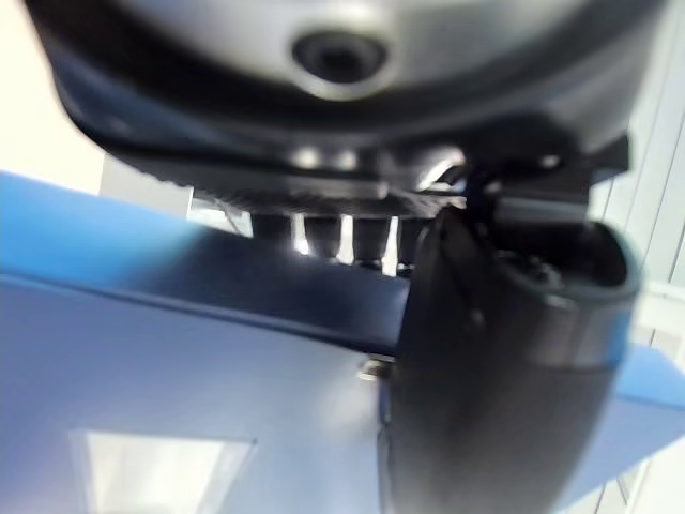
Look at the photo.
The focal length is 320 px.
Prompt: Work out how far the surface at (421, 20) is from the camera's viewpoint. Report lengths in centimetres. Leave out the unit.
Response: 4.1

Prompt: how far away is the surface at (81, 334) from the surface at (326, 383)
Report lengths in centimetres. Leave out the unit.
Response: 6.0

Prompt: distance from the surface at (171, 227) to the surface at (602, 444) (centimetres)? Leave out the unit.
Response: 16.6

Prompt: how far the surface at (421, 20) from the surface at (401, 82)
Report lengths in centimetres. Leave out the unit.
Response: 0.7

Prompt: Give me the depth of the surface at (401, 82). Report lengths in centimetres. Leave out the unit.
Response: 4.6

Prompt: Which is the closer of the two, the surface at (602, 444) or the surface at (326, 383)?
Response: surface at (326, 383)

